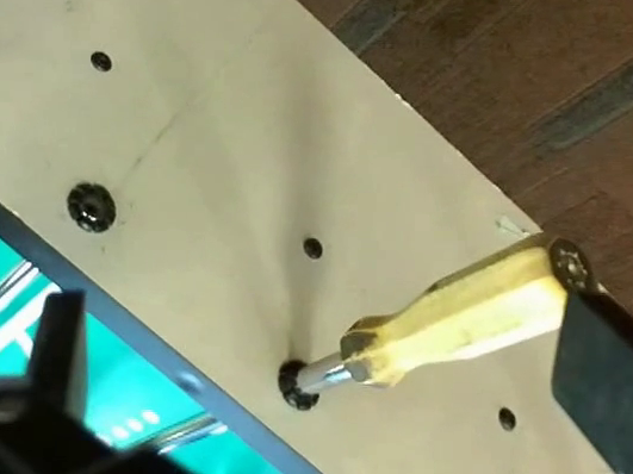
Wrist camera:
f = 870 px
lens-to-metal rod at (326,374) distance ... 46.6 cm.
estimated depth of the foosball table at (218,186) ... 50.6 cm.
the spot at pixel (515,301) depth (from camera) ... 37.4 cm.
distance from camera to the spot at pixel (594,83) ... 120.0 cm.
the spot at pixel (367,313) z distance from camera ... 54.4 cm.
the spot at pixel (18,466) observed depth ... 9.9 cm.
